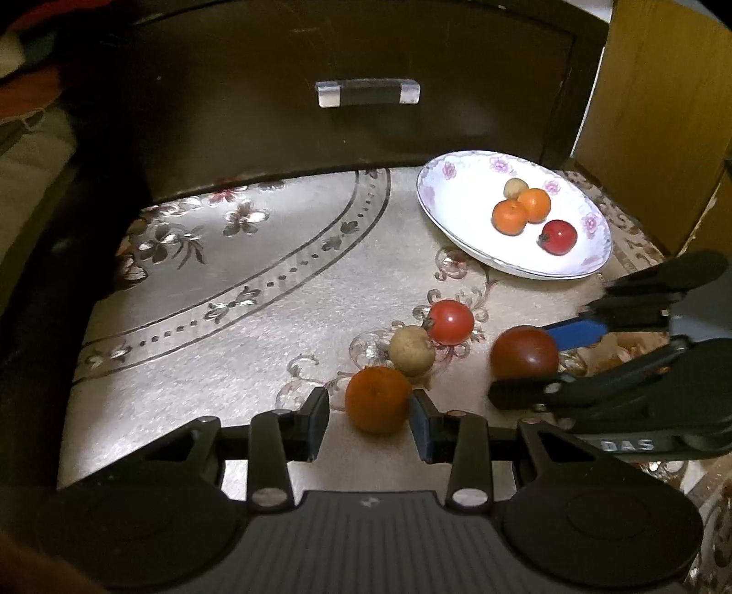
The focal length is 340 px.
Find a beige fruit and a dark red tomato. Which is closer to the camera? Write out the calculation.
Beige fruit: at (411, 351), depth ≈ 18.3 cm
Dark red tomato: at (525, 353), depth ≈ 15.9 cm
Depths: 15.9 < 18.3
Answer: dark red tomato
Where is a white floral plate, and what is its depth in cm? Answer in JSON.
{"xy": [462, 193], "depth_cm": 29.6}
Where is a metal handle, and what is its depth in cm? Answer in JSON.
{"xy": [368, 93], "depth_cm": 24.4}
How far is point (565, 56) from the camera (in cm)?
23.5
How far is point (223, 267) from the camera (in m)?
0.245
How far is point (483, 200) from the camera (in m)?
0.296
